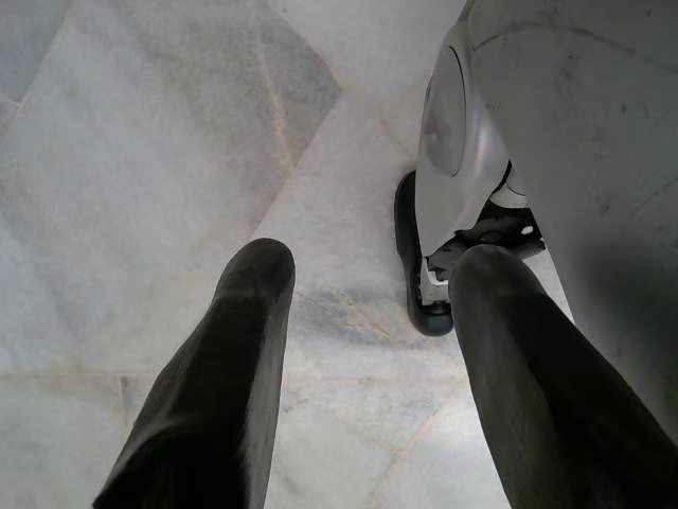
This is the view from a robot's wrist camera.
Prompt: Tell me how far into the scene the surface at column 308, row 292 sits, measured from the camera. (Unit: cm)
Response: 55.1

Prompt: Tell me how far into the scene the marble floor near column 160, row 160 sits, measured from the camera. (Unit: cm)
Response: 53.7

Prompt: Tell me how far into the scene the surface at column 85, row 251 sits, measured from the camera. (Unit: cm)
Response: 56.2

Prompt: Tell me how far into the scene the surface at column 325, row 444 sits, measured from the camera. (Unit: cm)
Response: 57.9

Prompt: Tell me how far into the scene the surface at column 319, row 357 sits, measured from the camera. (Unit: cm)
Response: 56.2

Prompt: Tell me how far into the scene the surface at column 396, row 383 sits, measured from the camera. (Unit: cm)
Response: 56.0

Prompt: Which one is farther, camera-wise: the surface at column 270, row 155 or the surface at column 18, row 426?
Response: surface at column 18, row 426

